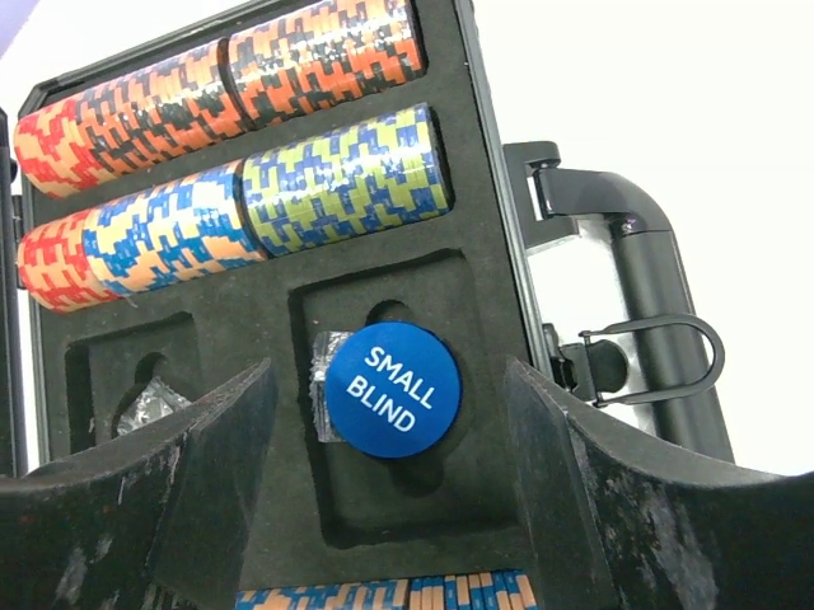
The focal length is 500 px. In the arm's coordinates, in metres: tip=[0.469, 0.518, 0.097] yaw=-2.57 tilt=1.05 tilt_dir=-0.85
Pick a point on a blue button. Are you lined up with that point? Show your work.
Blue button: pixel (391, 380)
Where the gripper would land if lowered vertically: (413, 375)
Gap right in the picture ≈ -0.008 m
Gap up in the picture ≈ -0.002 m
Picture right, in the arm's axes = (cos(yaw), sin(yaw)) = (cos(-2.57), sin(-2.57)) = (-0.841, -0.541)
Picture up, in the arm's axes = (-sin(yaw), cos(yaw)) = (0.541, -0.841)
Move = gap right · picture right + gap up · picture up = -0.008 · (-0.841, -0.541) + (-0.002) · (0.541, -0.841) = (0.006, 0.006) m
New position = tip + move = (0.469, 0.518) + (0.006, 0.006) = (0.475, 0.524) m
Length of the move = √(0.006² + 0.006²) = 0.008 m
Lined up (within 0.02 m)? 0.008 < 0.02, so yes
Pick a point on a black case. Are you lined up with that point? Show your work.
Black case: pixel (344, 515)
Where the gripper would land if lowered vertically: (413, 375)
Gap right in the picture ≈ -0.026 m
Gap up in the picture ≈ -0.048 m
Picture right, in the arm's axes = (cos(yaw), sin(yaw)) = (cos(-2.57), sin(-2.57)) = (-0.841, -0.541)
Picture up, in the arm's axes = (-sin(yaw), cos(yaw)) = (0.541, -0.841)
Move = gap right · picture right + gap up · picture up = -0.026 · (-0.841, -0.541) + (-0.048) · (0.541, -0.841) = (-0.004, 0.054) m
New position = tip + move = (0.469, 0.518) + (-0.004, 0.054) = (0.465, 0.572) m
Length of the move = √((-0.004)² + 0.054²) = 0.054 m
Lined up (within 0.02 m)? 0.054 ≥ 0.02, so no
